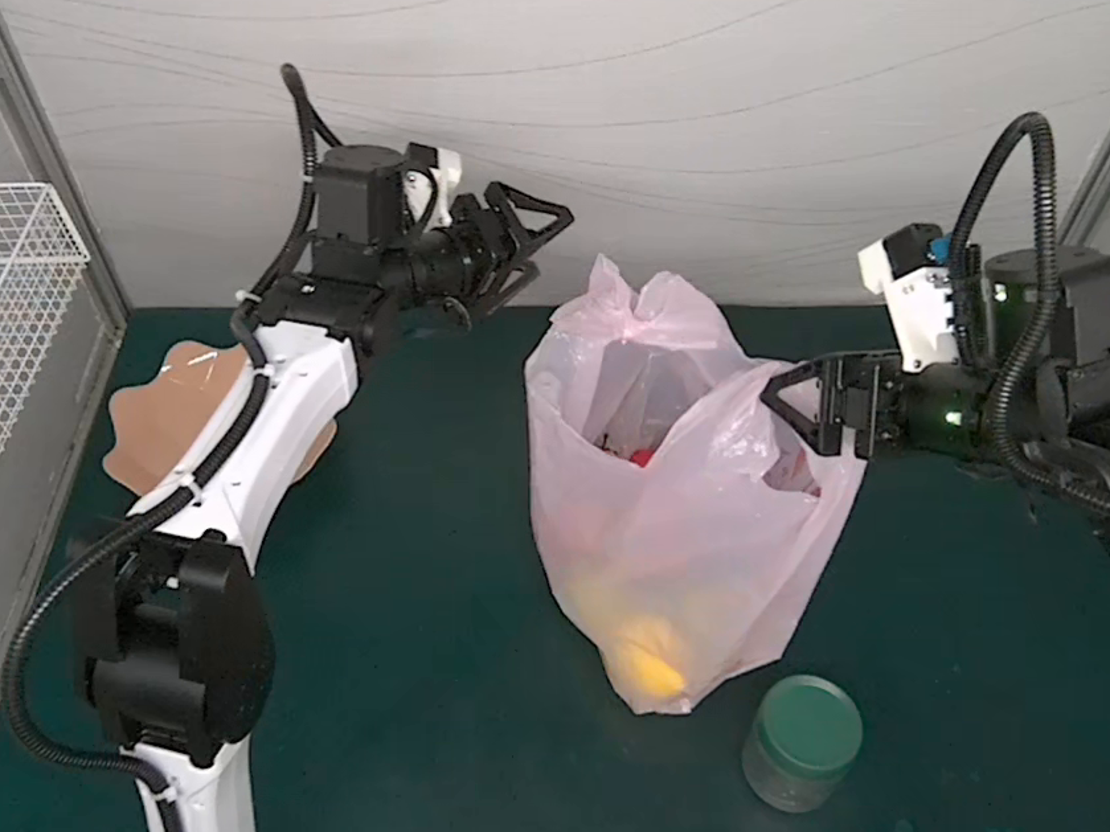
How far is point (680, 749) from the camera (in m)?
0.884
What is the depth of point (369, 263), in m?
0.693
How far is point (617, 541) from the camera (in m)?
0.810
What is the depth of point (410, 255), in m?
0.742
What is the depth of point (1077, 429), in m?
0.504
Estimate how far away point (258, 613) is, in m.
0.534
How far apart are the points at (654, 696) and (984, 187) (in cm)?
53.5
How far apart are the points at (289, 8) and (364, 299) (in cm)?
46.3
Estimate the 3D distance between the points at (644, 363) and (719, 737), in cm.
37.8
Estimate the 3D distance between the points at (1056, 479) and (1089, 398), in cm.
5.0
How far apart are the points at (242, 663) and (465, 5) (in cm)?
69.0
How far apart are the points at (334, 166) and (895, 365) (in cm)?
39.8
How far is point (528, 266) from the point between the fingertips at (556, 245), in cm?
3.8
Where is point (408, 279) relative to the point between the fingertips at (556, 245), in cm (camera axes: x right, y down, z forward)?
-11.4, 4.3, -10.4
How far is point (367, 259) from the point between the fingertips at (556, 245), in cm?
20.6
